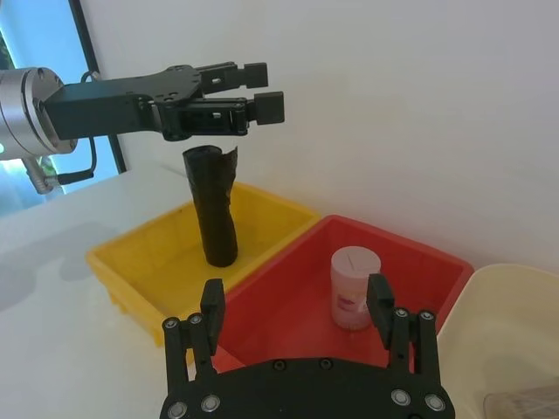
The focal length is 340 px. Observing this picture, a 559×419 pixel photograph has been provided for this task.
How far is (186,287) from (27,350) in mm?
178

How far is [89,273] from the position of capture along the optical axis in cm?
46.2

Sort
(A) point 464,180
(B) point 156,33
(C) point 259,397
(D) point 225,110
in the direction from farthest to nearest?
(B) point 156,33 > (A) point 464,180 > (D) point 225,110 > (C) point 259,397

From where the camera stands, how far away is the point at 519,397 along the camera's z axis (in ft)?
0.992

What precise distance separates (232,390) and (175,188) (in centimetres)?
54.8

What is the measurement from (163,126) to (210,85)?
0.064 meters

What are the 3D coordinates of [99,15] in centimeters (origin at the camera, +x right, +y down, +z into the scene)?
(-36.7, -39.3, 68.6)

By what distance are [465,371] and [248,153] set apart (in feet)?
1.383

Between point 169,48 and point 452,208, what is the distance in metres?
0.516

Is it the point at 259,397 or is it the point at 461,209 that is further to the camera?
the point at 461,209

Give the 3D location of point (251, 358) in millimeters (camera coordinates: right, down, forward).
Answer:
(-30, 151, 347)

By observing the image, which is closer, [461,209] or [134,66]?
[461,209]

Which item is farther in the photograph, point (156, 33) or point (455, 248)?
point (156, 33)

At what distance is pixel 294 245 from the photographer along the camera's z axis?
391 millimetres

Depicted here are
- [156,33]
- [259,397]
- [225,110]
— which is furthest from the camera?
[156,33]

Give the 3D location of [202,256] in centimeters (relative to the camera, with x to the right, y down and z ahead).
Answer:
(-11.1, 6.6, 48.5)

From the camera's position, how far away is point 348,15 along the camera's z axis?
1.227 ft

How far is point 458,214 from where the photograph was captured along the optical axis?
1.282ft

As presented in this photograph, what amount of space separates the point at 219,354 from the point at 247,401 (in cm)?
18.9

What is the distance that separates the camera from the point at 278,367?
111 millimetres

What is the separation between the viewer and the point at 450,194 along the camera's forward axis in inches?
15.26

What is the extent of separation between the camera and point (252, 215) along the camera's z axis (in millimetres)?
519

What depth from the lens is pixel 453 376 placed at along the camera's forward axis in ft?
1.052
